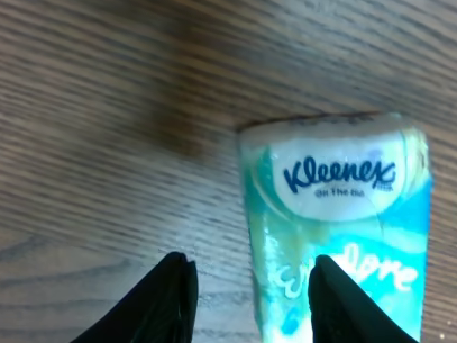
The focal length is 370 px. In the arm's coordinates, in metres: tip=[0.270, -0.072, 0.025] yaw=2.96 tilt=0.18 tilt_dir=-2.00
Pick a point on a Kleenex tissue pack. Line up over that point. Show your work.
Kleenex tissue pack: pixel (339, 205)
Going straight down, the gripper lands at: (243, 241)
Offset right in the image ≈ 0.026 m
Offset up in the image ≈ 0.014 m
Image right, in the arm's axes = (cos(yaw), sin(yaw)) = (cos(2.96), sin(2.96)) = (-0.984, 0.181)
Image up, in the arm's axes = (-sin(yaw), cos(yaw)) = (-0.181, -0.984)
Move = offset right × image right + offset up × image up = 0.026 × (-0.984, 0.181) + 0.014 × (-0.181, -0.984) = (-0.028, -0.009) m
Target = tip + move = (0.270, -0.072) + (-0.028, -0.009) = (0.242, -0.081) m
Length of the move = √((-0.028)² + (-0.009)²) = 0.029 m
Lined up already (within 0.02 m)? 0.029 ≥ 0.02, so no
